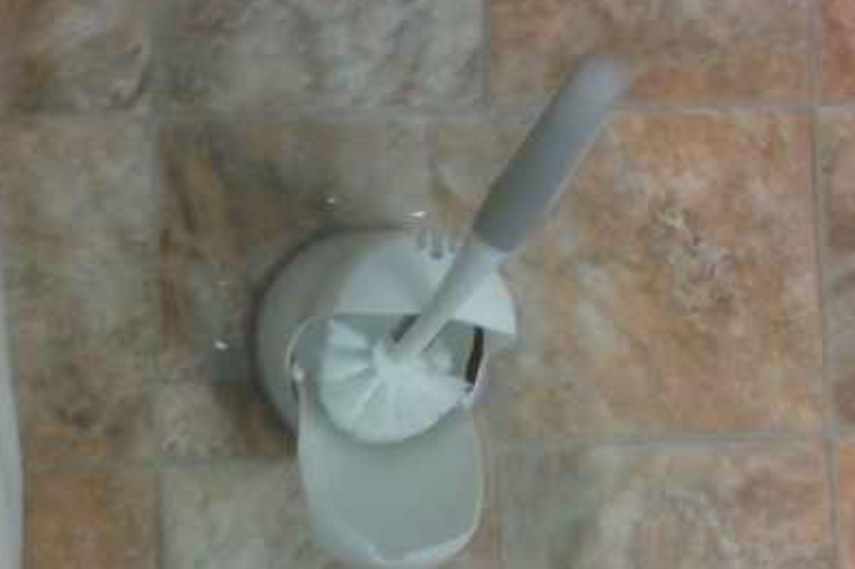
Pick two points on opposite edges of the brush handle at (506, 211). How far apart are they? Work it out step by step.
True size ≈ 1.9 cm
Edge pixels: (486, 198), (533, 229)
Size in pixels = √((533 − 486)² + (229 − 198)²) = 56 px
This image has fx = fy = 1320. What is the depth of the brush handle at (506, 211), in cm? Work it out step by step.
Depth = focal length × true size ÷ size in pixels = 1320 × 1.9 ÷ 56 = 44.8 cm
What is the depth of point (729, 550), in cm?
78.0
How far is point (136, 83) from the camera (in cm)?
78.3
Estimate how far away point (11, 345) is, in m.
0.766
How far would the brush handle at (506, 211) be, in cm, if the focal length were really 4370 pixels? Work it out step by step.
Depth = focal length × true size ÷ size in pixels = 4370 × 1.9 ÷ 56 = 148.3 cm
